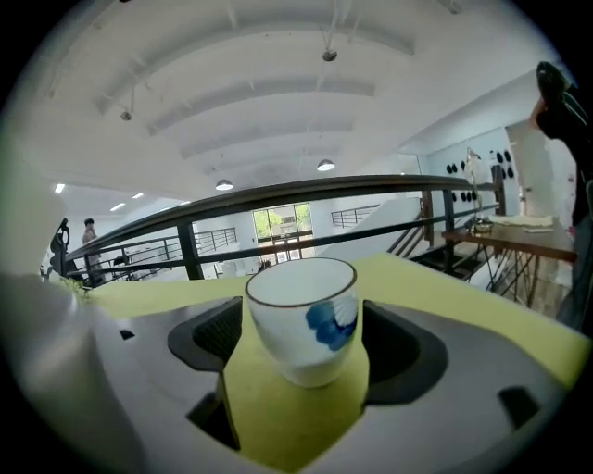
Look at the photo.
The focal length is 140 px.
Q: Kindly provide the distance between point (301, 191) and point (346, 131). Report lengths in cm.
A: About 452.2 centimeters.
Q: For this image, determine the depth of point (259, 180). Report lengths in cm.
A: Somewhere near 561.4 centimeters.
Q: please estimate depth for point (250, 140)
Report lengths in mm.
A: Depth: 3502 millimeters.
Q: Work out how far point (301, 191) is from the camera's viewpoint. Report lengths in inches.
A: That's 18.5 inches.
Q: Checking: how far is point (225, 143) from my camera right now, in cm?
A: About 338.1 centimeters.
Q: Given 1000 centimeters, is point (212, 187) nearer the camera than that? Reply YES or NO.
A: YES
